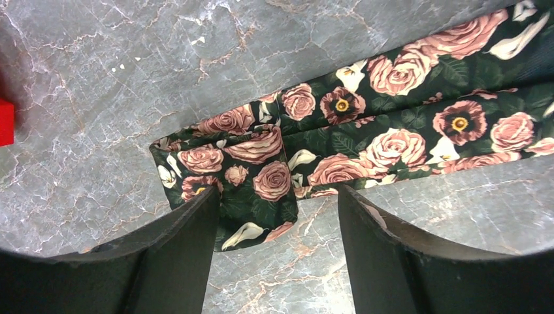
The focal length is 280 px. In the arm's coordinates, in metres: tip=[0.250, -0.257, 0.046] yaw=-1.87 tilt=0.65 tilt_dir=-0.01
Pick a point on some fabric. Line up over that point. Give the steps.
Fabric: pixel (437, 108)
Going straight down, the gripper lands at: (277, 193)
Offset right in the image: about 0.079 m
Offset up in the image: about 0.043 m
Image right, in the arm's axes = (cos(yaw), sin(yaw)) = (cos(-1.87), sin(-1.87)) = (-0.295, -0.956)
Image up, in the arm's axes = (-sin(yaw), cos(yaw)) = (0.956, -0.295)
Move = offset right * image right + offset up * image up = 0.079 * (-0.295, -0.956) + 0.043 * (0.956, -0.295) = (0.018, -0.088) m
Target = tip + move = (0.250, -0.257) + (0.018, -0.088) = (0.268, -0.345) m
Length of the move = sqrt(0.018^2 + (-0.088)^2) = 0.090 m
Already lined up (within 0.02 m)? 0.090 >= 0.02, so no
